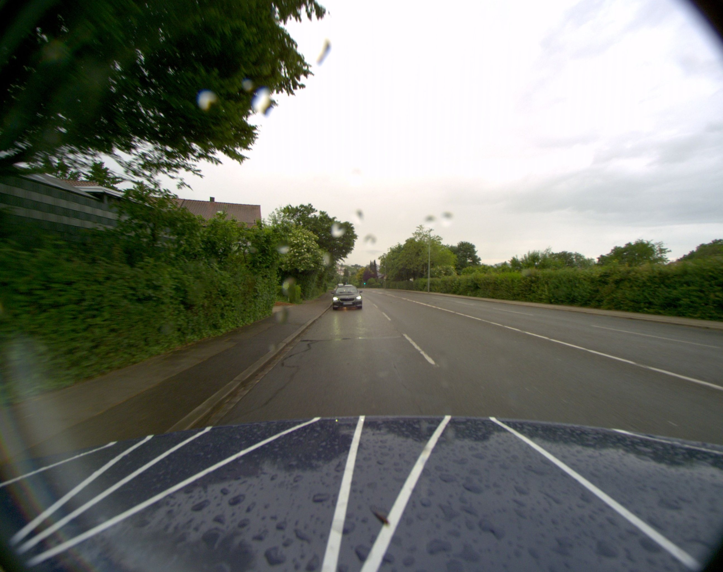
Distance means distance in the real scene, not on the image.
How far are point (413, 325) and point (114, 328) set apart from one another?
7721mm

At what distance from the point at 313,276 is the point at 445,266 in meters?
32.7

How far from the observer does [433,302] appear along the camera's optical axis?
17434mm

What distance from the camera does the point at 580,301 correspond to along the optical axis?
50.9ft

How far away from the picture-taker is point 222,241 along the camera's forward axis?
10.2m

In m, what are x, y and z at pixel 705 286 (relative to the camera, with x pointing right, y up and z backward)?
(13.15, 0.09, -9.75)

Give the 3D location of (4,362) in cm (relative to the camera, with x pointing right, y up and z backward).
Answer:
(-411, -85, -291)

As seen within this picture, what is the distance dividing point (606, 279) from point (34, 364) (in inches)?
806

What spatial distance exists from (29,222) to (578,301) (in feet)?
76.0

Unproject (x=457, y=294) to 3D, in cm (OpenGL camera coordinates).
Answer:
(1059, -64, -2850)

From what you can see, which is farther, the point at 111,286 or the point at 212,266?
the point at 212,266

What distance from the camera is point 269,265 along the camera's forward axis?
34.8 feet

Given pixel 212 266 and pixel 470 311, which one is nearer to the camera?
pixel 212 266

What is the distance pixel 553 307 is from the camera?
14.6 metres

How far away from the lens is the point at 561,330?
758cm

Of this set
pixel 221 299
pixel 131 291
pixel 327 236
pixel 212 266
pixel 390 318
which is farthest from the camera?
pixel 327 236

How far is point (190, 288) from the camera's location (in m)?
6.16

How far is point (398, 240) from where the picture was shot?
258 feet

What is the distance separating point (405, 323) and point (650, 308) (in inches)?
439

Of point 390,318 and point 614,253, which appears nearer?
point 390,318

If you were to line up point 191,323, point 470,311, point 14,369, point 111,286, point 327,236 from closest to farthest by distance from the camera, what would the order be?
point 14,369
point 111,286
point 191,323
point 470,311
point 327,236

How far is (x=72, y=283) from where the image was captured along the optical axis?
353 cm

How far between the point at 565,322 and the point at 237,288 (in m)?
11.8
